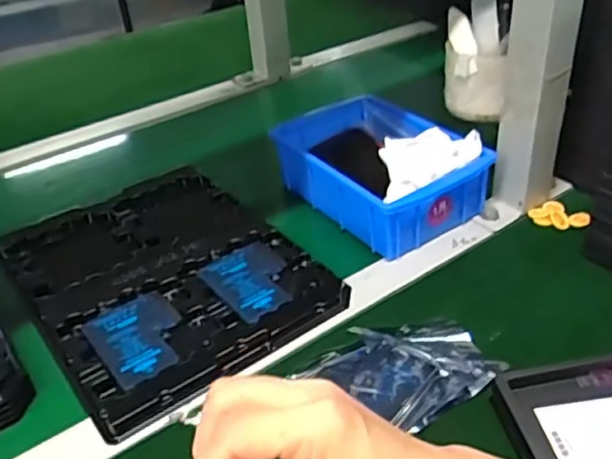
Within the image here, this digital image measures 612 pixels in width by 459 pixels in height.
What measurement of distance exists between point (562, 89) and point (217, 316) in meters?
0.359

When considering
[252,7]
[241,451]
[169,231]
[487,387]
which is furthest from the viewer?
[252,7]

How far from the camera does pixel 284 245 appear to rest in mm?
586

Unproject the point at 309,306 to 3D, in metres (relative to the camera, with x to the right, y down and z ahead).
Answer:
(0.003, 0.062, 0.510)

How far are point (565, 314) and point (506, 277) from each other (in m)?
0.065

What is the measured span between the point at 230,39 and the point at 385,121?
1.547 ft

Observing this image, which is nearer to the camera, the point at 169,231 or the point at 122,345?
the point at 122,345

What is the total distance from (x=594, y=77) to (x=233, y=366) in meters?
0.424

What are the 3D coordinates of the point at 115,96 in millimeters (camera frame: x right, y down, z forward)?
(-291, -205, 1005)

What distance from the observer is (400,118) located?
680 millimetres

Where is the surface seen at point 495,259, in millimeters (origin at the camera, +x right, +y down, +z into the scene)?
(172, 27, 565)

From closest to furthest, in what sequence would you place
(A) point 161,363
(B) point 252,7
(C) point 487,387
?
1. (C) point 487,387
2. (A) point 161,363
3. (B) point 252,7

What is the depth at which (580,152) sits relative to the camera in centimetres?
62.6

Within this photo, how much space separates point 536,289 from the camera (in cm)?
52.8

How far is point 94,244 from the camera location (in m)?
0.620

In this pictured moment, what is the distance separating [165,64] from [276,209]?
0.479 metres

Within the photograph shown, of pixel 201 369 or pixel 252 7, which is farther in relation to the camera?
pixel 252 7

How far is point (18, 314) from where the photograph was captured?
0.565 meters

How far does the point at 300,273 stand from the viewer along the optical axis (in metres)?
0.553

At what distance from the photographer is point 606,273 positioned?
525mm

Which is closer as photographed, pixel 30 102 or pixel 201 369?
pixel 201 369

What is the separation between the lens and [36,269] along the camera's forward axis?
0.594 metres

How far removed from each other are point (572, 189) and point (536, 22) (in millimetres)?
205
